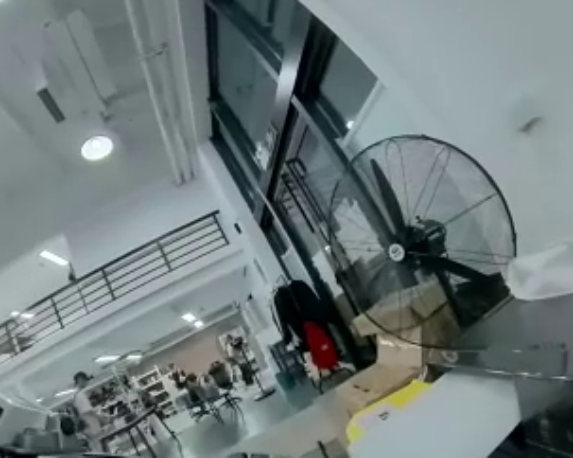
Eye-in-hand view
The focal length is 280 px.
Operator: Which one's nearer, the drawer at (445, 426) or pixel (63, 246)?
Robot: The drawer at (445, 426) is nearer the lens.
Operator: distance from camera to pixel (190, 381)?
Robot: Looks like 4.55 m.
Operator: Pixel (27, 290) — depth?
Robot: I'd estimate 4.55 m.
